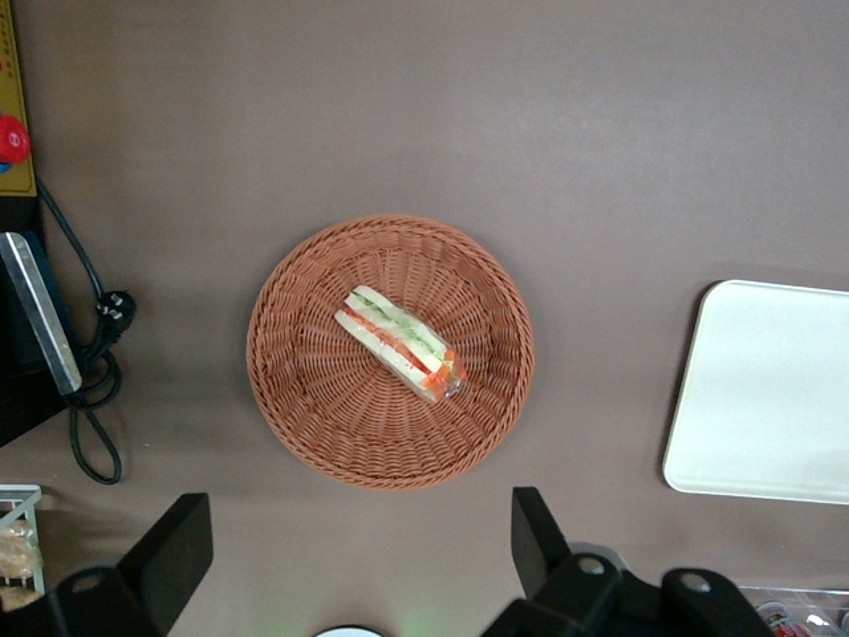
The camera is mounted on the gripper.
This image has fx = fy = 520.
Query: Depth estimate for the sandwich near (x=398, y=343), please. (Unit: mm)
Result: around 478mm
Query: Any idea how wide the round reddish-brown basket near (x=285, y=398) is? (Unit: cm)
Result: around 29.3cm
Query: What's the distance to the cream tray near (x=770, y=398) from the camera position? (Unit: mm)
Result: around 615mm
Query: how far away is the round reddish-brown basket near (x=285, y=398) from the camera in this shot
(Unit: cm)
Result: around 55.4cm
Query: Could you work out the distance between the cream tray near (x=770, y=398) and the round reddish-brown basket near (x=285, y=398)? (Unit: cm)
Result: around 56.8cm
